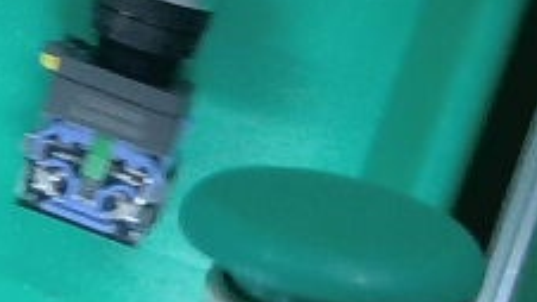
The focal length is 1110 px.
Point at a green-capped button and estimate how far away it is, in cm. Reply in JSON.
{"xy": [310, 236], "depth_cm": 14.2}
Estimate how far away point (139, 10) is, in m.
0.258
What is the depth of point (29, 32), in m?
0.291
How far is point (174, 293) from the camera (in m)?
0.297
